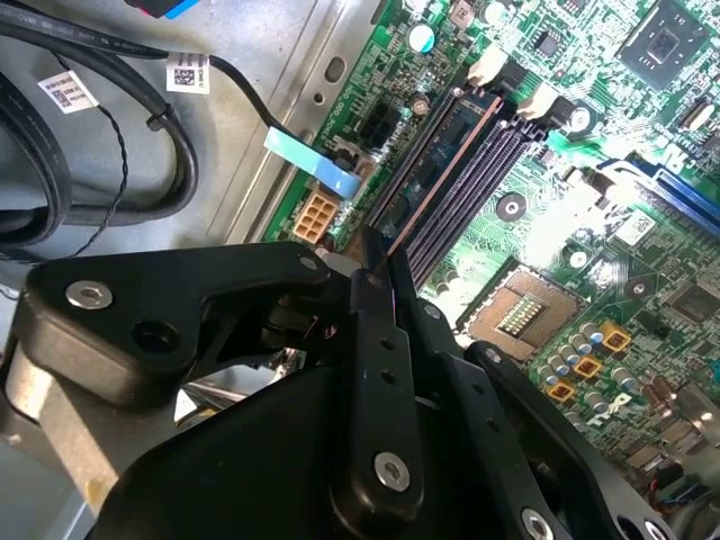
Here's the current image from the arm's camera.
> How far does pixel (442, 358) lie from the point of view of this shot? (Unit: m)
0.099m
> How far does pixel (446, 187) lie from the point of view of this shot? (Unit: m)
0.167m
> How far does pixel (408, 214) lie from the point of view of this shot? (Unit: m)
0.172m
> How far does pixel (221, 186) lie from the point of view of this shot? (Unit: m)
0.185m
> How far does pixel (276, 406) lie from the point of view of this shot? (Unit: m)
0.075m
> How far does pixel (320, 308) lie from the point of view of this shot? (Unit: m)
0.111m
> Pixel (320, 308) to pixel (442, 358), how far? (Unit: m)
0.033m
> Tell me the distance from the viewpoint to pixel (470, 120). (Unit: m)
0.155m
